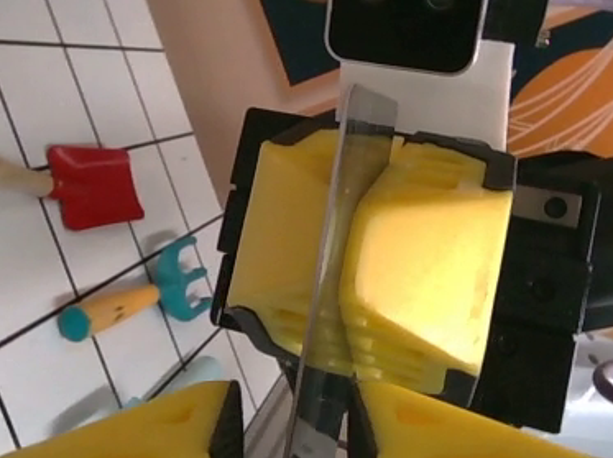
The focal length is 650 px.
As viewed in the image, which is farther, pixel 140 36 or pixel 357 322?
pixel 140 36

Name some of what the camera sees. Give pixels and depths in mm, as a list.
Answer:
- credit card (331, 302): 108 mm

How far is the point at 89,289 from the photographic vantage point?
1.610 ft

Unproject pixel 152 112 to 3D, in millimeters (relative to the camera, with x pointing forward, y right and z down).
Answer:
(658, -159, -120)

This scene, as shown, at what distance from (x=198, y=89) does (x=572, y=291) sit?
0.672m

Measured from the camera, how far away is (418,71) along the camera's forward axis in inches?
6.74

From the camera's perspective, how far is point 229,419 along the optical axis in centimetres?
8.8

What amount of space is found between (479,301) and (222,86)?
70.2 centimetres

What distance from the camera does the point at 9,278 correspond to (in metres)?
0.419

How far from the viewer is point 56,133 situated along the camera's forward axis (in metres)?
0.503

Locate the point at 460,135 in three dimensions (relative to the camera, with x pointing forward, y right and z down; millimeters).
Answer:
(183, 43, -27)

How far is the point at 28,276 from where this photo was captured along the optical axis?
0.435 metres

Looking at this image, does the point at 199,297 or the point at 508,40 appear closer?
the point at 508,40

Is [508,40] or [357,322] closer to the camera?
[357,322]

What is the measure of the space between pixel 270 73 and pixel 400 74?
1.988ft

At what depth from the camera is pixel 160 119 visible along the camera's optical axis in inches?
26.53

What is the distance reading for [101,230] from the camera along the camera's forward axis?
1.716ft

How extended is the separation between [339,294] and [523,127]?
658 millimetres
